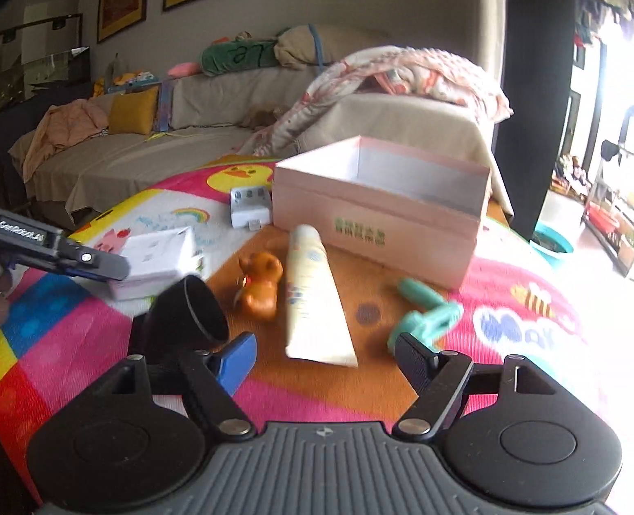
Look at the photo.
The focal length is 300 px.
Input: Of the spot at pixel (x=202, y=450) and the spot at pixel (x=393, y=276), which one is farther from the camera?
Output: spot at pixel (x=393, y=276)
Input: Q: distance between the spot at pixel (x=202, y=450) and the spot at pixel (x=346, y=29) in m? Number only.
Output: 1.301
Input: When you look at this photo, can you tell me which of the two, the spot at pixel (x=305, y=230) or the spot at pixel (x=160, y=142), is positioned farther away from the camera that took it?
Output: spot at pixel (x=160, y=142)
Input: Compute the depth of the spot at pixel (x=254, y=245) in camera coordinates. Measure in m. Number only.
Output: 0.293
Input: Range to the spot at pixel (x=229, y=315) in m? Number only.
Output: 0.213
